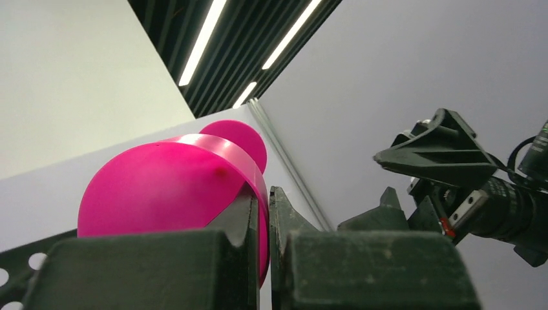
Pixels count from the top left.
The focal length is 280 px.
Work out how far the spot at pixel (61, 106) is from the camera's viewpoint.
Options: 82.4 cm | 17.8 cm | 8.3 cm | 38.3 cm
82.4 cm
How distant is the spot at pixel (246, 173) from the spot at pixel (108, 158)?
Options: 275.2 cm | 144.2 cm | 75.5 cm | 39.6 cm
75.5 cm
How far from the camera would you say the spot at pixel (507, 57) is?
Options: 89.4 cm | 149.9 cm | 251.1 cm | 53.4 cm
53.4 cm
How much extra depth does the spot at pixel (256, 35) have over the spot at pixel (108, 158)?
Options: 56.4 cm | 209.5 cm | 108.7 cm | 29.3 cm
209.5 cm
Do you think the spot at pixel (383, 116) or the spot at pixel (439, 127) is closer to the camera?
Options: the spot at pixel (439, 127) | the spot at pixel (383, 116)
the spot at pixel (439, 127)
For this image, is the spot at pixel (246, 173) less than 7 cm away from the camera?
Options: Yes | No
No
